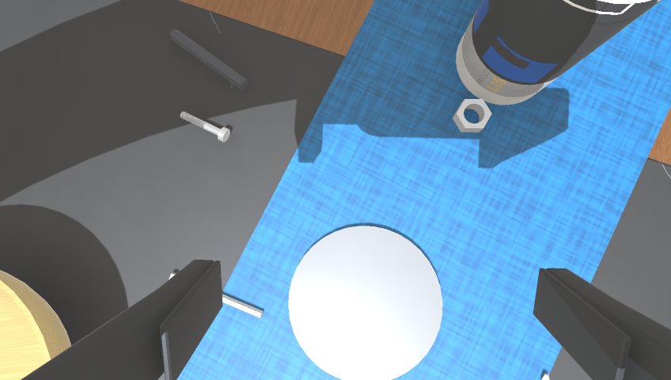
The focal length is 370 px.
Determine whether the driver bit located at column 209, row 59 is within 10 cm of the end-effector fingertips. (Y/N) N.
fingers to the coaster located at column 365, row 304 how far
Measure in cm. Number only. 12.3
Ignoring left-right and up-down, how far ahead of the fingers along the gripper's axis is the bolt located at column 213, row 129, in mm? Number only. 140
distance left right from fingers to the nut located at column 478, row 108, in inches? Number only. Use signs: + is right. +3.0
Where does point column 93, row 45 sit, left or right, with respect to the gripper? left
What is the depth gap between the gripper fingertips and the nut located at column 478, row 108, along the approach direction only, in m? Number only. 0.140
